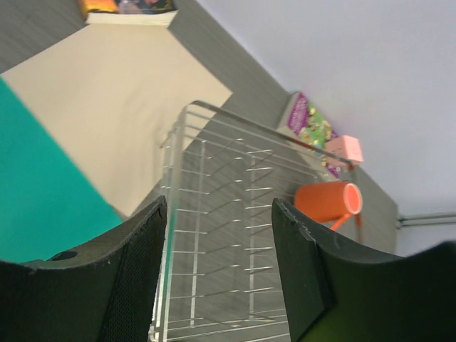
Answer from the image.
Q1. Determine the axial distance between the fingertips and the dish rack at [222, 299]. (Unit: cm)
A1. About 5 cm

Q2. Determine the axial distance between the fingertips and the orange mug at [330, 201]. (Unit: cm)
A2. About 20 cm

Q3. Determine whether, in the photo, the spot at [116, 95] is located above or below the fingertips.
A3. Above

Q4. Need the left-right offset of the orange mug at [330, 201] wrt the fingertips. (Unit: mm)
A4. Right by 191 mm

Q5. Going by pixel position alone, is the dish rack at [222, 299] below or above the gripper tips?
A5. Below

